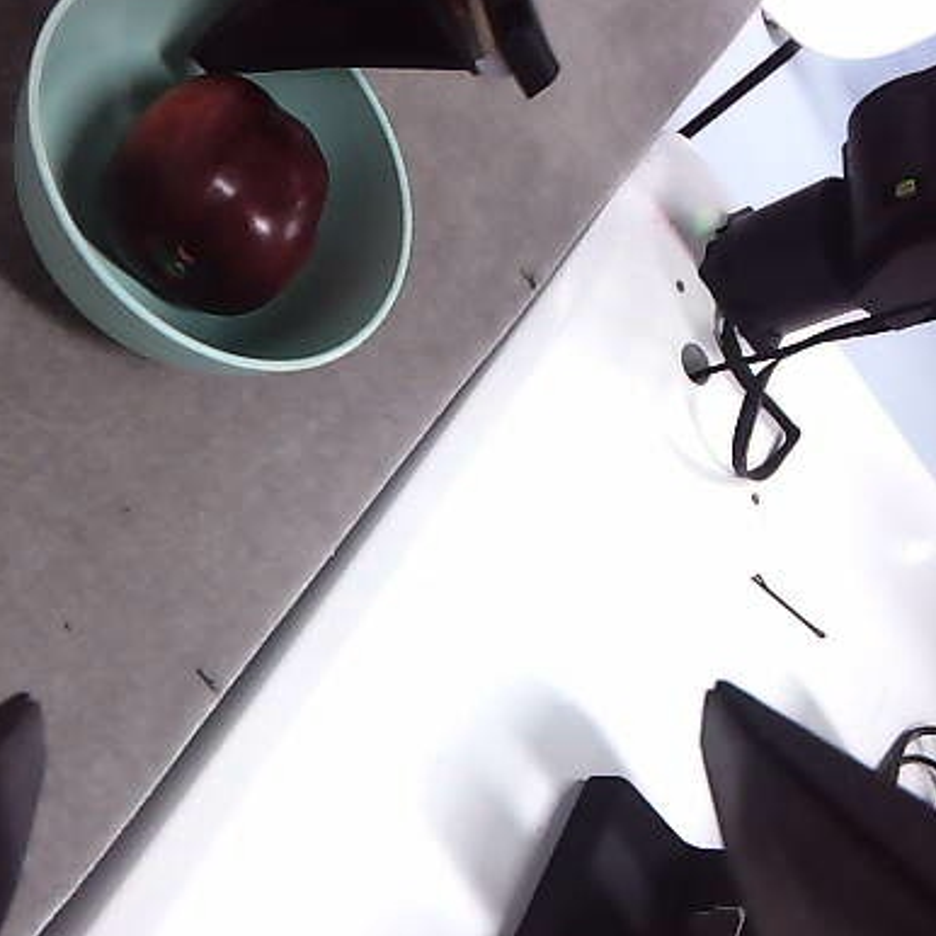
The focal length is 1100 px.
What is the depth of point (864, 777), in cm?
9.8
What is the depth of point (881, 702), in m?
0.55
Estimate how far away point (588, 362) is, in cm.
46.4
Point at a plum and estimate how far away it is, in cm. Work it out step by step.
Position in the image: (221, 187)
Edge pixels: (129, 127), (305, 267)
Size in the image = √((305 - 129)² + (267 - 127)²) = 225 px
Real size ≈ 6.3 cm
Distance from the camera = focal length · real size / size in the image = 1100 · 6.3 / 225 = 30.8 cm
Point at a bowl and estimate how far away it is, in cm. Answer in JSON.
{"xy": [61, 224], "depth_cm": 26.9}
